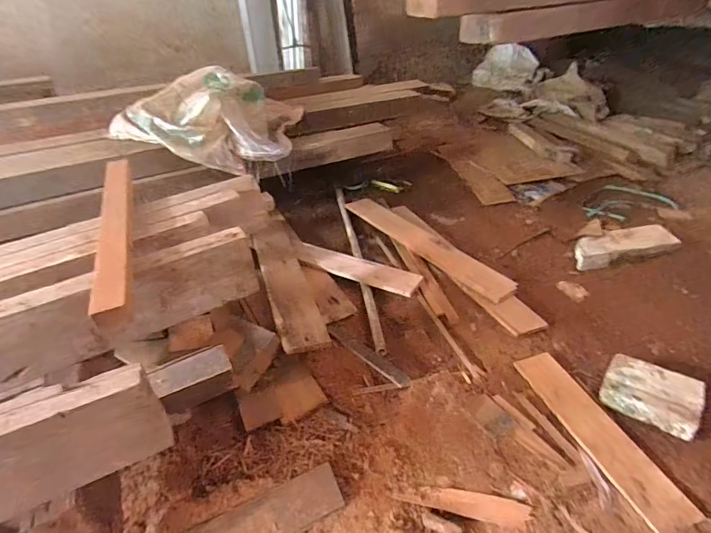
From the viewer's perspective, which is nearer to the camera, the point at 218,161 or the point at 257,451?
the point at 257,451

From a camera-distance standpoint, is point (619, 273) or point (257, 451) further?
point (619, 273)

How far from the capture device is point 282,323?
1009 millimetres

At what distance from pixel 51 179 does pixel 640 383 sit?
1.623 metres

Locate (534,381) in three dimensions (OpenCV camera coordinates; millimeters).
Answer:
(427, 275, 961)

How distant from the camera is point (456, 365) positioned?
3.380 feet

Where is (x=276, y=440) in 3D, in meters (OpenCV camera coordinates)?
(-0.169, 0.372, 0.870)

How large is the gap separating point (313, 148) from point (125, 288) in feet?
3.614

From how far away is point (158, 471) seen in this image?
810 millimetres

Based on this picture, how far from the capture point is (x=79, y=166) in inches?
47.56

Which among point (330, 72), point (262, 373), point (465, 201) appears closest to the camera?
point (262, 373)

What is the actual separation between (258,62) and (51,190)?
141.2 centimetres

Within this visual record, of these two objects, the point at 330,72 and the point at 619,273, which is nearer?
the point at 619,273

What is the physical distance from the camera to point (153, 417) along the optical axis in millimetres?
581

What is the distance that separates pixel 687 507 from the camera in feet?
2.381

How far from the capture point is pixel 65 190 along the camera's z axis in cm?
121.0

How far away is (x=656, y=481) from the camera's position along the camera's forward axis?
76.9cm

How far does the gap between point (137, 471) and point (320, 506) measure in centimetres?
38.5

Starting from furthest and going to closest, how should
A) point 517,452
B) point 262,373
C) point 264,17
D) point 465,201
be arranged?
point 264,17, point 465,201, point 262,373, point 517,452

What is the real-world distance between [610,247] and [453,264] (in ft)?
1.763

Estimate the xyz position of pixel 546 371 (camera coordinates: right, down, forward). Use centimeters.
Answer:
(46.7, 25.5, 98.2)

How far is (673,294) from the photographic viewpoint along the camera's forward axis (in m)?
1.196

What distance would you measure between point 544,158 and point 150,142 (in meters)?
1.784
